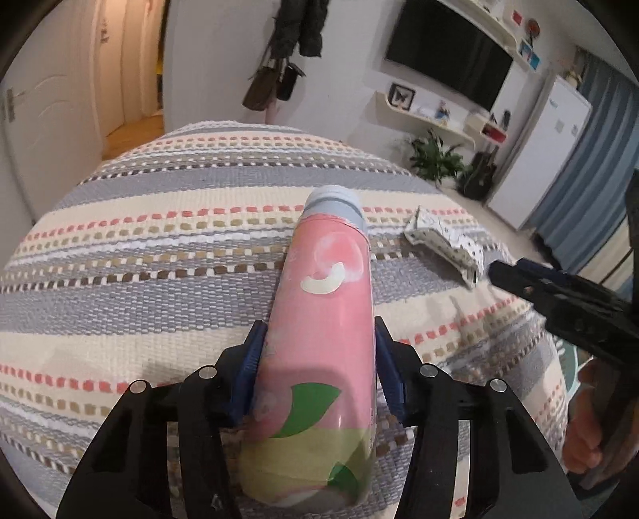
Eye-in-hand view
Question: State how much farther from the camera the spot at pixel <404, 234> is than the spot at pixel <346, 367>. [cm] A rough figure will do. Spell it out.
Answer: thirteen centimetres

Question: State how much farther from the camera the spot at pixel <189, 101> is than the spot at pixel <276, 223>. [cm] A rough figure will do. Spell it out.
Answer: ninety-six centimetres

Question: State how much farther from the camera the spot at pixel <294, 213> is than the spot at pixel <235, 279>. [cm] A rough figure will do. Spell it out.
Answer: five centimetres

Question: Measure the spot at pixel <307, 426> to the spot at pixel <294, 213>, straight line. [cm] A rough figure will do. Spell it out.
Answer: sixteen centimetres

